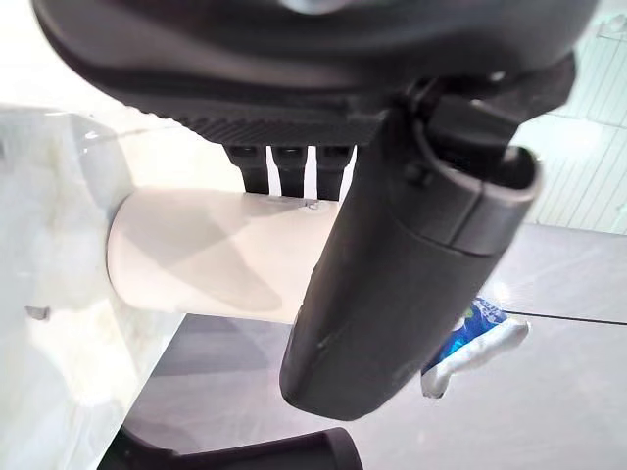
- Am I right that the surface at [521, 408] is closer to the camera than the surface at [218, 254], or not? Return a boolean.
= False
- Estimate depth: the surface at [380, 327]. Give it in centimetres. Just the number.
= 6.5
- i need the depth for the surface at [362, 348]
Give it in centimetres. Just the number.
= 7.0
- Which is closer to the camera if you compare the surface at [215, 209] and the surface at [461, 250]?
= surface at [461, 250]
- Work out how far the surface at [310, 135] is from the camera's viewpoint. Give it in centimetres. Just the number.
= 7.0
